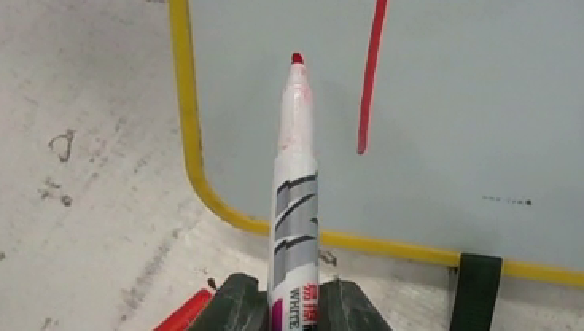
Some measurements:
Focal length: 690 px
Along the viewing direction, how far away is the spot at pixel column 153, row 50? Give it in cm.
30.3 cm, roughly.
Is the spot at pixel column 37, row 309 out past 50 cm from the camera?
nope
Does the spot at pixel column 78, row 96 fall at a range of less than 50 cm from the camera?
yep
What's nearer the camera in this picture, the spot at pixel column 430, row 56 or the spot at pixel column 525, row 298?
The spot at pixel column 430, row 56.
Tell me if the spot at pixel column 128, row 107 is farther away than the spot at pixel column 436, row 241.
yep
